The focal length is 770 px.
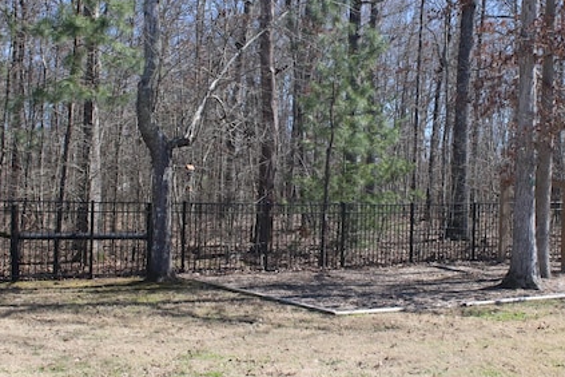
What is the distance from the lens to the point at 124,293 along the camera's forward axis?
11.9 metres

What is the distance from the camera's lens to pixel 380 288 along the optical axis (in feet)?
41.9

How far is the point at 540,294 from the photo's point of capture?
11.9m

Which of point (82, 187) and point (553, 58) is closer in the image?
point (553, 58)

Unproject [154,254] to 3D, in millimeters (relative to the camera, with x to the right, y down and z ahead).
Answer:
(-2126, 1097, 12985)

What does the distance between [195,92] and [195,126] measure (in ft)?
11.4

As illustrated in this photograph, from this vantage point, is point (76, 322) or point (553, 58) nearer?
point (76, 322)

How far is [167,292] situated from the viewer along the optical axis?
12.1m

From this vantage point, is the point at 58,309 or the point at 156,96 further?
the point at 156,96

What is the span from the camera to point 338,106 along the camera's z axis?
15.8 m

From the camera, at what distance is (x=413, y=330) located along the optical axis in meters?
9.23

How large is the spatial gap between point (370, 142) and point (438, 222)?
4854 millimetres

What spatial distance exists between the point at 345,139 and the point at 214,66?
3457mm

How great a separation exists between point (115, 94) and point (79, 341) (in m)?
7.38

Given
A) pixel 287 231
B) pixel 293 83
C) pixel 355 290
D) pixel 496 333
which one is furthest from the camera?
pixel 293 83

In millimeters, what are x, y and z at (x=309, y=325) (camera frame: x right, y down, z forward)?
(335, 1704, 9616)

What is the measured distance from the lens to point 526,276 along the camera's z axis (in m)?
12.4

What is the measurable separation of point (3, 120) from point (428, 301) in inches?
495

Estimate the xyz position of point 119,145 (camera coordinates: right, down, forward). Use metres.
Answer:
(-4.76, -1.28, 22.87)

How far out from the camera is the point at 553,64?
535 inches

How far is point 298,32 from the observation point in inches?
637

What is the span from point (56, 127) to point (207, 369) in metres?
17.0

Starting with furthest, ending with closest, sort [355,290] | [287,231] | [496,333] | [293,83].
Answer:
[293,83]
[287,231]
[355,290]
[496,333]
